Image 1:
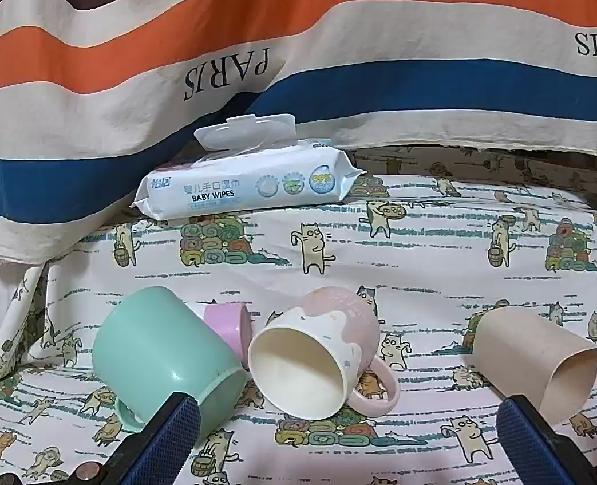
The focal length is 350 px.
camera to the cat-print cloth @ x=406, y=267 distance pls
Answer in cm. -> The camera is 32.9 cm from the cat-print cloth @ x=406, y=267.
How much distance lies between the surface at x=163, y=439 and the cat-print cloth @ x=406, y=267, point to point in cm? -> I get 28.8 cm.
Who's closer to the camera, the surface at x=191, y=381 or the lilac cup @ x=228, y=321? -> The surface at x=191, y=381 is closer to the camera.
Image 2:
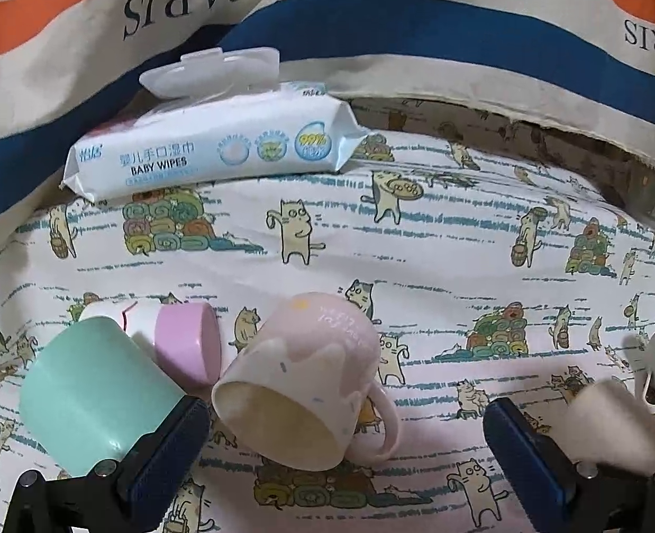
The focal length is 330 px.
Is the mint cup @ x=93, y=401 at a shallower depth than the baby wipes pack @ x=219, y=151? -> yes
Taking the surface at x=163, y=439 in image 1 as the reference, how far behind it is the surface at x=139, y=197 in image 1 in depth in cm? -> Roughly 24.1 cm farther from the camera.
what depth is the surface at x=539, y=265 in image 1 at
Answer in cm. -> Approximately 32.1 cm.
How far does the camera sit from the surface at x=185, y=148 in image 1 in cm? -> It's roughly 37.3 cm from the lens.
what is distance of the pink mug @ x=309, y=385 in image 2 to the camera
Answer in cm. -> I'd say 14.6 cm.
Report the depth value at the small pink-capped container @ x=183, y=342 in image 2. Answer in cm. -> The camera is 20.1 cm from the small pink-capped container @ x=183, y=342 in image 2.
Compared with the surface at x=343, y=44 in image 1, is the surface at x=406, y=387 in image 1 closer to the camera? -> yes
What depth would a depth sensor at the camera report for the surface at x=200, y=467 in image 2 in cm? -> Looks like 16.9 cm.
